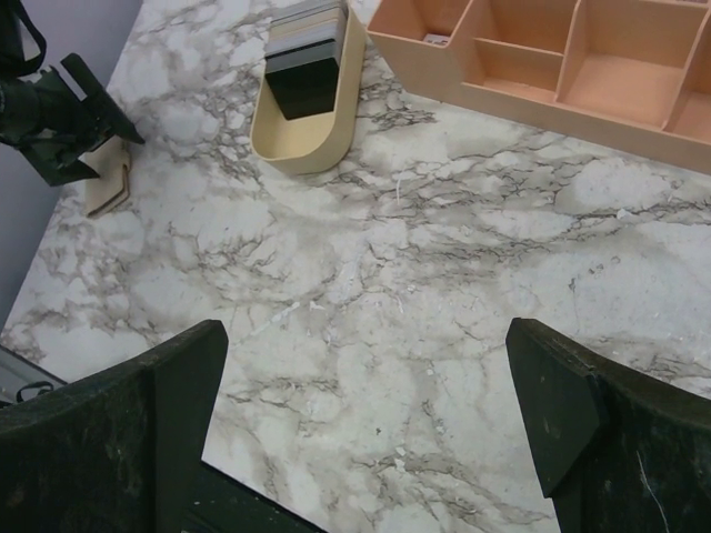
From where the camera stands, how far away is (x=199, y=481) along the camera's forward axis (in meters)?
0.472

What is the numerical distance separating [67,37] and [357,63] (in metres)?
0.492

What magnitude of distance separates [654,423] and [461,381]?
319 millimetres

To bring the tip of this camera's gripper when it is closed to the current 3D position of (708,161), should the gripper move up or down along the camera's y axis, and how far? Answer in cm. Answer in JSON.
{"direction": "up", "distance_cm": 9.3}

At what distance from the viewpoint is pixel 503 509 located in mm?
338

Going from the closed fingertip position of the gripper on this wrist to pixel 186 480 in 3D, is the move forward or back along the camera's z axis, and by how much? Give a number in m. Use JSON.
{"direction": "back", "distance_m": 0.029}

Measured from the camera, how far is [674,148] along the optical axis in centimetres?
32.4

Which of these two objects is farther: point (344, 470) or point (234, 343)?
point (234, 343)

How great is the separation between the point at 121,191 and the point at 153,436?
0.610m

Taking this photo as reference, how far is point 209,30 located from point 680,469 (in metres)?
0.732

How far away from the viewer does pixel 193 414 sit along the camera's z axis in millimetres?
125

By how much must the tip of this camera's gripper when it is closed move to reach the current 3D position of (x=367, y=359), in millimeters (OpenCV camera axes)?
(7, 62, 272)

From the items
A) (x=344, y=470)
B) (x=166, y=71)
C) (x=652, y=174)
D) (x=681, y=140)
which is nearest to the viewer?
(x=681, y=140)

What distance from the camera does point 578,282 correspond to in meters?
0.354

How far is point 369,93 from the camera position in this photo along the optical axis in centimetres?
50.0

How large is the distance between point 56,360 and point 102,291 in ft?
0.349

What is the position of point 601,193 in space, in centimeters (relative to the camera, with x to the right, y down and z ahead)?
(19.3, -5.7, 36.3)

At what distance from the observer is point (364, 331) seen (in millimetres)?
430

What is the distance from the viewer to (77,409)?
0.268ft

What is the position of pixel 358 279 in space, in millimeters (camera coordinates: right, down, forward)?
(3, 12, 447)

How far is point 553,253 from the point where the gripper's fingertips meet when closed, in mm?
269

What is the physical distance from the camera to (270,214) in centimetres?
52.0

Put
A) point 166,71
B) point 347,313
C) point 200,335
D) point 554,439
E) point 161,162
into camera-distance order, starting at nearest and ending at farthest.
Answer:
point 554,439, point 200,335, point 347,313, point 161,162, point 166,71

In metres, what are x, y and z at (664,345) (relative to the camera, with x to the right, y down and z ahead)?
(0.214, 0.055, 0.316)

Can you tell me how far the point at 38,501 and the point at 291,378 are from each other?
1.274ft

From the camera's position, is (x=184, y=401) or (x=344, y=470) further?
(x=344, y=470)

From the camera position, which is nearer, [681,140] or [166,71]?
[681,140]
